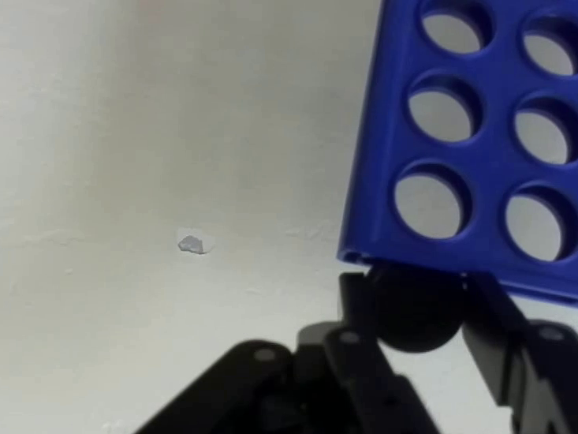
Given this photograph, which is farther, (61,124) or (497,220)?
(61,124)

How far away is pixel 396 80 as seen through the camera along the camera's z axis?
184mm

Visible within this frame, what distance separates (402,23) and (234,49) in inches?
6.07

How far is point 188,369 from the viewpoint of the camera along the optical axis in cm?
28.3

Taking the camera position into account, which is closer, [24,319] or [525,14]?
[525,14]

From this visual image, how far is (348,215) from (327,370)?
64 mm

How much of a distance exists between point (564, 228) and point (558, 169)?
0.065 ft

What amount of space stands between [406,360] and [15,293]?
7.75 inches

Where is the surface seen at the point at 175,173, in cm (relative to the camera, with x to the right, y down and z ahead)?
(-5.9, -2.2, 30.6)

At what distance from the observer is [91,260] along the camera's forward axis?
0.291 meters

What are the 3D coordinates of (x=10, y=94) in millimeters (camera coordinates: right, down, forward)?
(-142, -63, 306)

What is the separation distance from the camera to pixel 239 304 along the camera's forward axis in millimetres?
293

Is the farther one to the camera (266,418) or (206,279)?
(206,279)

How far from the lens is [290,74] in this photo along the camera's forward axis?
326mm

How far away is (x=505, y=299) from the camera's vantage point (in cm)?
14.2

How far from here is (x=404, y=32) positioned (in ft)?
0.620

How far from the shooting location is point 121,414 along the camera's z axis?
27.5 centimetres

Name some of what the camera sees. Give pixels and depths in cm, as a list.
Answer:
- black chip (419, 315): 16.6 cm
